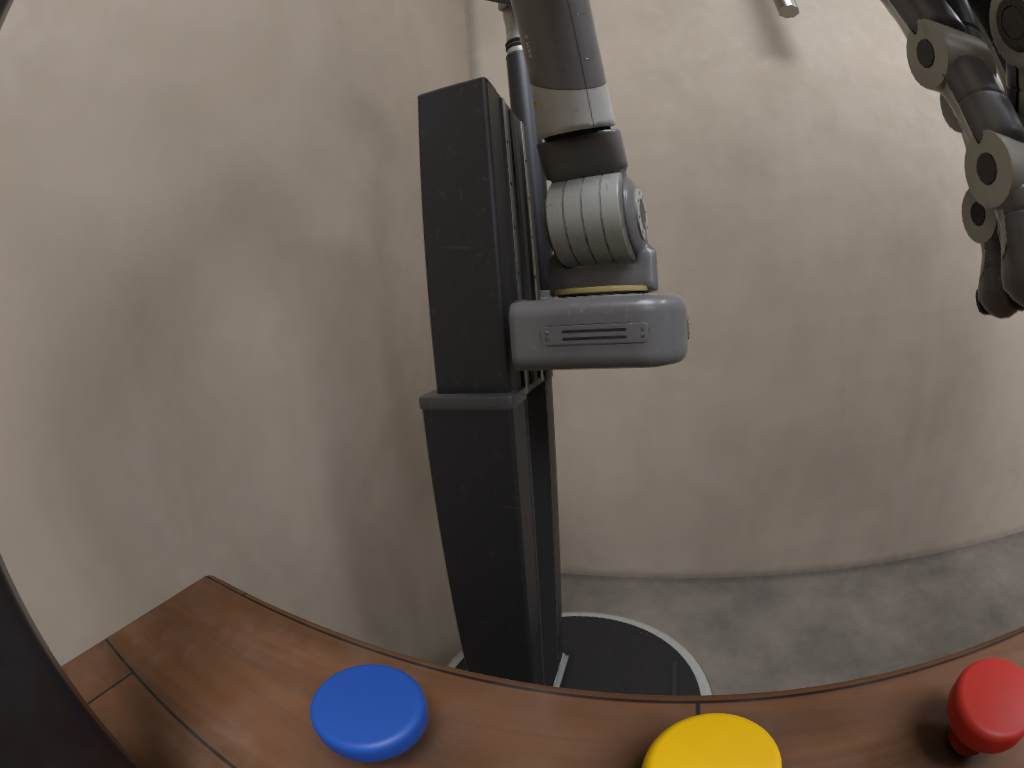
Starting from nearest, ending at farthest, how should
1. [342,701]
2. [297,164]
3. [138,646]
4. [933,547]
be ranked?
[342,701]
[138,646]
[297,164]
[933,547]

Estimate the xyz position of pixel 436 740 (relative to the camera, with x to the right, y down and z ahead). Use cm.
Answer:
(-3.8, 17.7, 15.4)

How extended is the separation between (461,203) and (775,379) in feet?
3.840

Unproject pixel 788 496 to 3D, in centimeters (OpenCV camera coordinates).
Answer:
(97.1, 39.5, 122.1)

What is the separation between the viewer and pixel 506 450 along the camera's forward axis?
49.5 cm

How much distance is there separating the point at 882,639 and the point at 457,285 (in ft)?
5.155

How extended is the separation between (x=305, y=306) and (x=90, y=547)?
484 mm

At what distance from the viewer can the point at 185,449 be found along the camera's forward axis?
407 mm

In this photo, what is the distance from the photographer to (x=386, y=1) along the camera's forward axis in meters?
0.725

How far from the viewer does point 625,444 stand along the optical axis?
4.497ft

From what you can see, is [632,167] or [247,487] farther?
[632,167]

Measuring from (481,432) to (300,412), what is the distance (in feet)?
1.053

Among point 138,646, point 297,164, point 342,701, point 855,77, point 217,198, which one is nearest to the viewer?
point 342,701

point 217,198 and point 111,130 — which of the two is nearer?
point 111,130

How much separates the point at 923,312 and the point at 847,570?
1.007 metres

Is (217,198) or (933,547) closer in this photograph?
(217,198)

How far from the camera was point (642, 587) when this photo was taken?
1383 millimetres

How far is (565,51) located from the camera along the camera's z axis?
14.24 inches

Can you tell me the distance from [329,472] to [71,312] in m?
0.492

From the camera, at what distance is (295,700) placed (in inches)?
6.70

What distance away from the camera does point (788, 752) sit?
111mm

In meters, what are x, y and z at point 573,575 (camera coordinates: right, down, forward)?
(0.240, 0.748, 1.517)

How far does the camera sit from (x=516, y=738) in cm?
15.5
